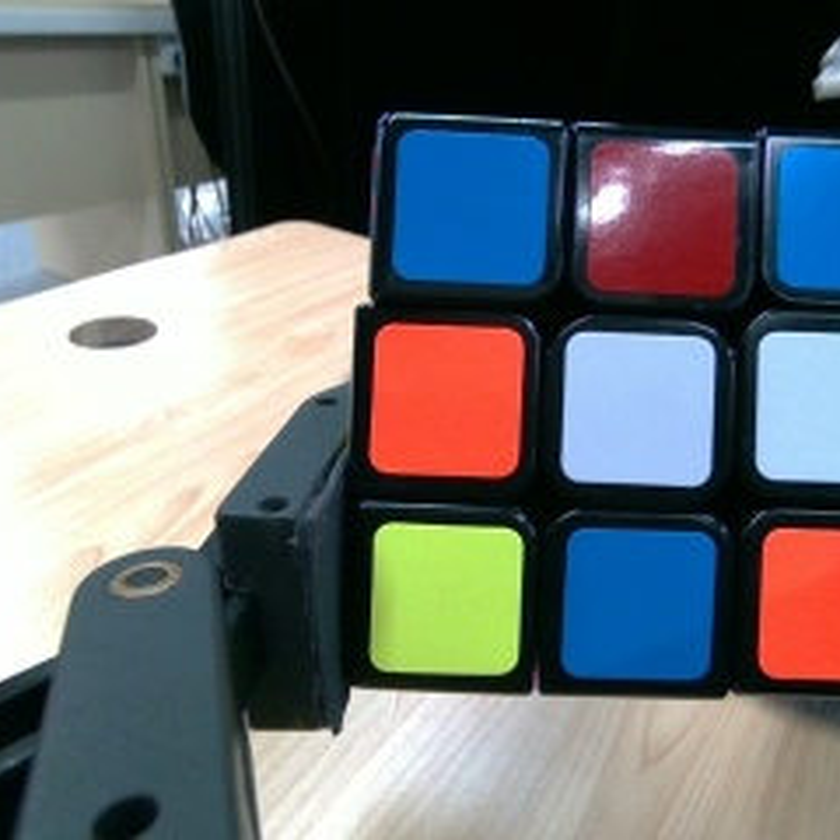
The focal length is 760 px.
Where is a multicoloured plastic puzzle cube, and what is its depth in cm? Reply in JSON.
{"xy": [631, 502], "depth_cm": 8.3}
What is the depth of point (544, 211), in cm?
8.1
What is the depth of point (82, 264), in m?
1.683
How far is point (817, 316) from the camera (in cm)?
8.3
